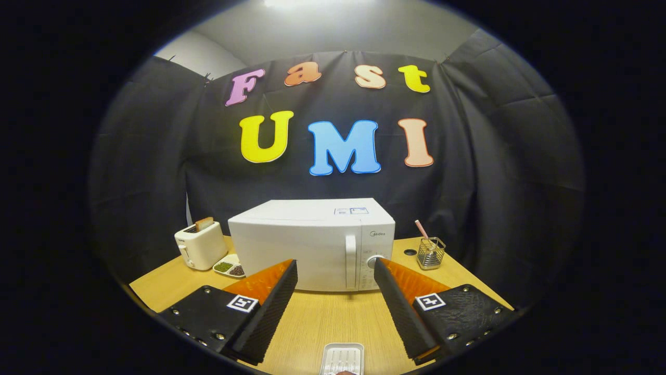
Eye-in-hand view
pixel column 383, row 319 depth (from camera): 27 centimetres
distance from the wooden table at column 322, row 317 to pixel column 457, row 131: 107 centimetres
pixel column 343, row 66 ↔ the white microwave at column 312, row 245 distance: 110 centimetres
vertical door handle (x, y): column 350, row 260
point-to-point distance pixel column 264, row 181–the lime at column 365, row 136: Not in this picture
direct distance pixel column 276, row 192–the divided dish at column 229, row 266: 48 centimetres
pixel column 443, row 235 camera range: 76 centimetres
